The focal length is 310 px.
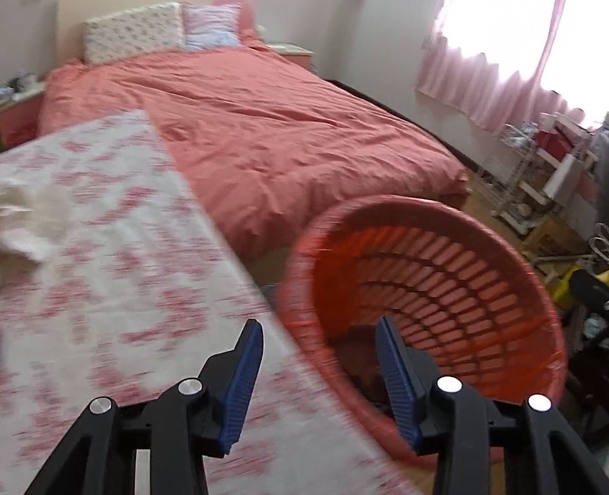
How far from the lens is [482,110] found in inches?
74.13

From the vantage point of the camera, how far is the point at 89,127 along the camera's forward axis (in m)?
0.340

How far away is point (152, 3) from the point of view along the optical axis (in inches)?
57.40

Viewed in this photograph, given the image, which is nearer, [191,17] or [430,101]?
[191,17]

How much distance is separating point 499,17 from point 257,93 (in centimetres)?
190.4

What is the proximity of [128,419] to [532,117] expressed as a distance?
2375 mm

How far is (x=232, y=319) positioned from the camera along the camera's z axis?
19.1 centimetres

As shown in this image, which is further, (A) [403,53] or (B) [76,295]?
(A) [403,53]

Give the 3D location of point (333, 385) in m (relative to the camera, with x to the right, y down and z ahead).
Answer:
(0.017, 0.083, 0.176)

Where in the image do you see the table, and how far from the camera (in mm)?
(129, 283), 193 mm

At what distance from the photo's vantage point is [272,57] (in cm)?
174.9

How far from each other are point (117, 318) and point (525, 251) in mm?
1978

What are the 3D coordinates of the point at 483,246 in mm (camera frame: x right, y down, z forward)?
(210, -2, 326)

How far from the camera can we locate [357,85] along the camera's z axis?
282.0 centimetres

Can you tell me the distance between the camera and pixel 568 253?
4.342 ft

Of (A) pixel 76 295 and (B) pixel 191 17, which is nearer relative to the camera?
(A) pixel 76 295

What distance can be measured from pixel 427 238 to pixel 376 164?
587 millimetres

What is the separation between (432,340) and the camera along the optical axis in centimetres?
41.8
